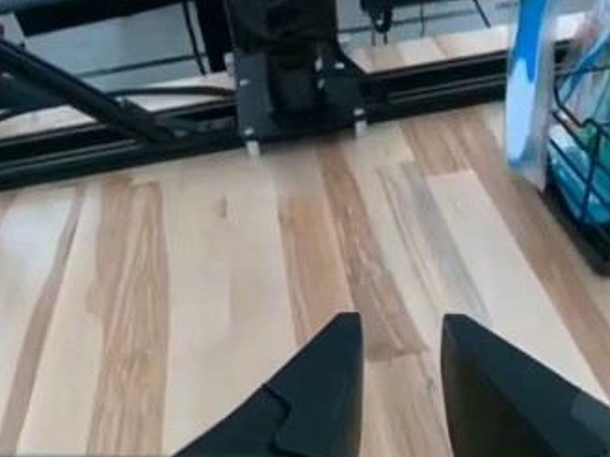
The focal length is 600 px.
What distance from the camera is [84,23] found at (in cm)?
91.4

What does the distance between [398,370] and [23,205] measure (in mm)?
401

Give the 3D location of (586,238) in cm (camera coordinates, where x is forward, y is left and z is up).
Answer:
(42.2, -20.5, -0.7)

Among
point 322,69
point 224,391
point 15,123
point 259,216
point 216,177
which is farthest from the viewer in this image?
point 15,123

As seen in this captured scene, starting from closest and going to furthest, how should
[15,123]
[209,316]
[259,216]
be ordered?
[209,316]
[259,216]
[15,123]

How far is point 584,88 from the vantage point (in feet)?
1.437

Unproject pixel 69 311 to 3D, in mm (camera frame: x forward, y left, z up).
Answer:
(463, 176, -62)

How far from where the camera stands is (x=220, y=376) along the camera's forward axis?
0.395m

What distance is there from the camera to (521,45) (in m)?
0.269

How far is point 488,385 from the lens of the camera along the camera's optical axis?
0.242 feet

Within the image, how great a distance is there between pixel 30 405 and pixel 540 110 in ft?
1.175

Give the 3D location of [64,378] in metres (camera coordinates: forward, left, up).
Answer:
(0.413, 0.161, -0.101)

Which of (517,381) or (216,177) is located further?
(216,177)

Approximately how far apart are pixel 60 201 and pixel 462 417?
55.4cm

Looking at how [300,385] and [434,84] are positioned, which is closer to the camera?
[300,385]

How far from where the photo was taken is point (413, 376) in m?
0.372

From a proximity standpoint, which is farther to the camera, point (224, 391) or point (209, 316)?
point (209, 316)

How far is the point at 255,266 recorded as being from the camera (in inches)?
18.59

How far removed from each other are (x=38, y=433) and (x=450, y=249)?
1.009ft

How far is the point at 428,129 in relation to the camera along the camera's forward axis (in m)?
0.587

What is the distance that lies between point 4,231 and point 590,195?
0.493 meters

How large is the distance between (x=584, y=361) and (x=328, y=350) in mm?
327

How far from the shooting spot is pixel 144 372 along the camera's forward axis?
0.407m
